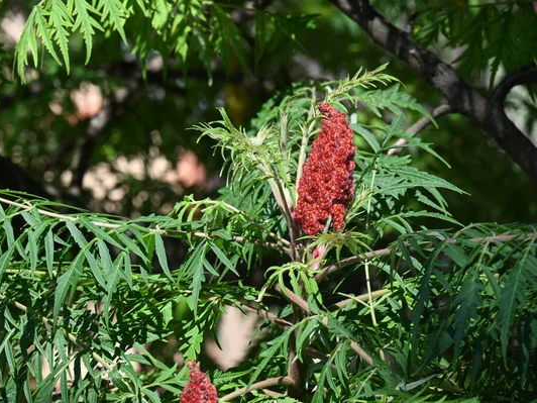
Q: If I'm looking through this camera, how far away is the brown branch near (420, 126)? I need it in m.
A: 2.217m
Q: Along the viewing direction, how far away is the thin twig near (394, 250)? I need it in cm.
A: 147.5cm
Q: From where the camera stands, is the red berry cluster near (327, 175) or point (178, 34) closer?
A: the red berry cluster near (327, 175)
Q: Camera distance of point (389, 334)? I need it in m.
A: 1.611m
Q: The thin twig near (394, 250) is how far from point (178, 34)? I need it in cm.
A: 84.1cm
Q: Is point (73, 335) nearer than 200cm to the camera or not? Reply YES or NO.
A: YES
